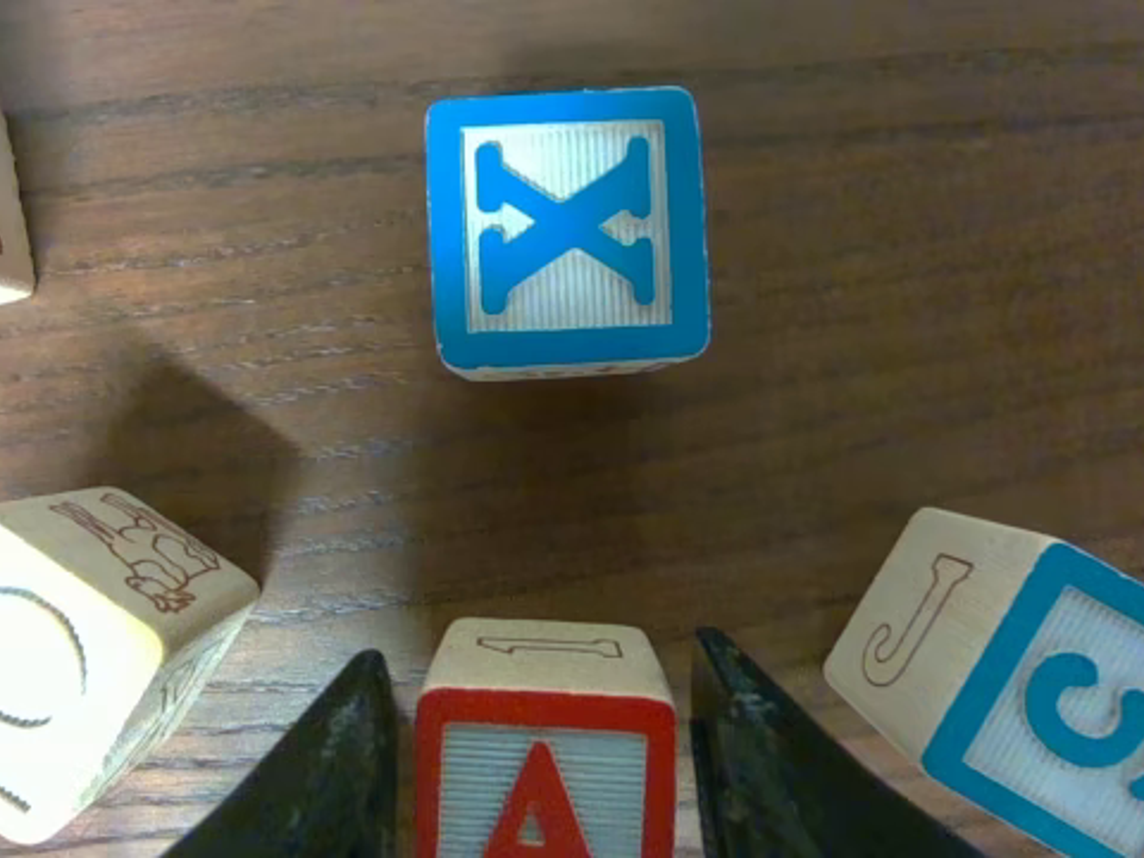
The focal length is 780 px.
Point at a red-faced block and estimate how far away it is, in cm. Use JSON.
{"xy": [544, 713], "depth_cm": 7.9}
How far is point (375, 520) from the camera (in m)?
0.12
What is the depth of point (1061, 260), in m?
0.11
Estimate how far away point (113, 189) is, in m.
0.12
